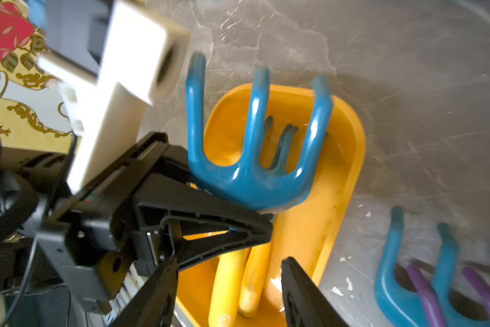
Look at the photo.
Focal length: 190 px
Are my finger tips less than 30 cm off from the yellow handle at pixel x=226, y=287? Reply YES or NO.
YES

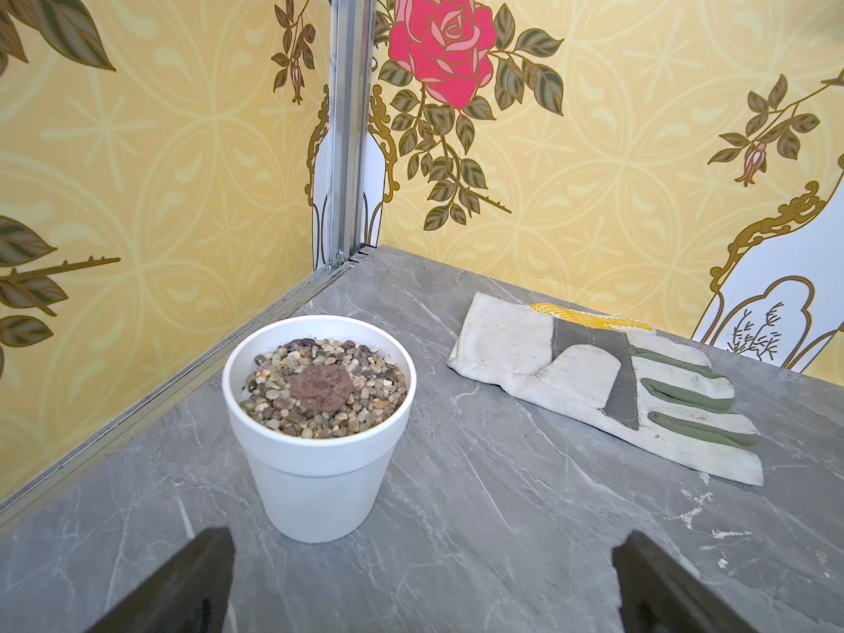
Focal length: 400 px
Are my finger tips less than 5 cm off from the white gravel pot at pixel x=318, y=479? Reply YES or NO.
NO

